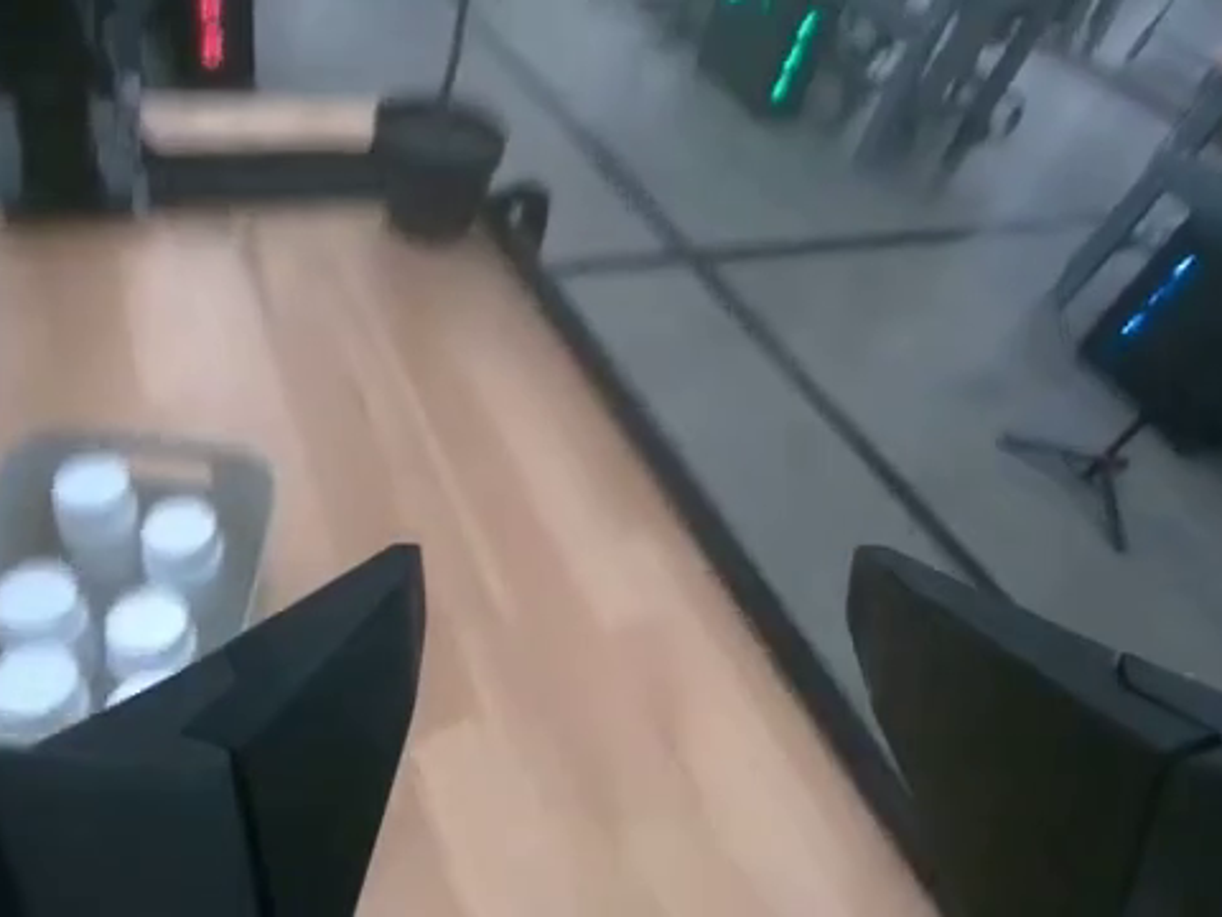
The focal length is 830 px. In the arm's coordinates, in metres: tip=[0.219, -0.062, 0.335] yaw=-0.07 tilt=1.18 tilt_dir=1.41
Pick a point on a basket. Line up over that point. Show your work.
Basket: pixel (235, 480)
Spot straight below the gripper: below the image
Gap right in the image ≈ -0.137 m
Gap up in the image ≈ 0.272 m
Image right, in the arm's axes = (cos(yaw), sin(yaw)) = (cos(-0.07), sin(-0.07)) = (0.998, -0.070)
Image up, in the arm's axes = (-sin(yaw), cos(yaw)) = (0.070, 0.998)
Move = gap right × image right + gap up × image up = -0.137 × (0.998, -0.070) + 0.272 × (0.070, 0.998) = (-0.118, 0.281) m
Target = tip + move = (0.219, -0.062) + (-0.118, 0.281) = (0.101, 0.219) m
Length of the move = √((-0.118)² + 0.281²) = 0.305 m
Already lined up (within 0.02 m)? 0.305 ≥ 0.02, so no
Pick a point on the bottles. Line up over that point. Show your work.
Bottles: pixel (148, 632)
Spot straight below the gripper: below the image
Gap right in the image ≈ -0.146 m
Gap up in the image ≈ 0.156 m
Image right, in the arm's axes = (cos(yaw), sin(yaw)) = (cos(-0.07), sin(-0.07)) = (0.998, -0.070)
Image up, in the arm's axes = (-sin(yaw), cos(yaw)) = (0.070, 0.998)
Move = gap right × image right + gap up × image up = -0.146 × (0.998, -0.070) + 0.156 × (0.070, 0.998) = (-0.135, 0.166) m
Target = tip + move = (0.219, -0.062) + (-0.135, 0.166) = (0.084, 0.104) m
Length of the move = √((-0.135)² + 0.166²) = 0.214 m
Already lined up (within 0.02 m)? 0.214 ≥ 0.02, so no
